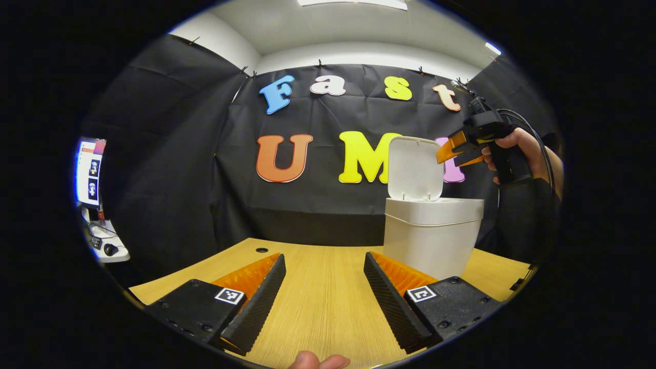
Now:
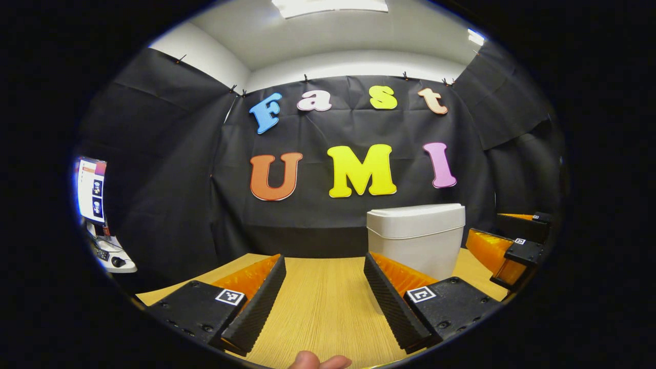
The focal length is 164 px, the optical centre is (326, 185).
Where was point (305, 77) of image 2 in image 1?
[320, 62]
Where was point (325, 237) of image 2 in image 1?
[331, 224]
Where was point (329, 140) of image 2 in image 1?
[341, 125]
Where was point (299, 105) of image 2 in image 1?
[312, 88]
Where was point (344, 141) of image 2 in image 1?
[357, 127]
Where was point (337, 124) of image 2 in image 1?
[351, 110]
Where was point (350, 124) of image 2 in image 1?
[364, 110]
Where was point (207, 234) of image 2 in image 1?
[207, 216]
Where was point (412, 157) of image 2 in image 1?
hidden
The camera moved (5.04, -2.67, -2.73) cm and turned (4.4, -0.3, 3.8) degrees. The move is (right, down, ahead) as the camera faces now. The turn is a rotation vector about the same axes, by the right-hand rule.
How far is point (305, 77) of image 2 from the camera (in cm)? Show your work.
Same point in image 1: (320, 62)
Lens distortion: too large to triangulate
Estimated depth ≈ 99.3 cm
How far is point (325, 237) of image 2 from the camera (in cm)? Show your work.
Same point in image 1: (331, 224)
Lens distortion: too large to triangulate
Estimated depth ≈ 79.3 cm
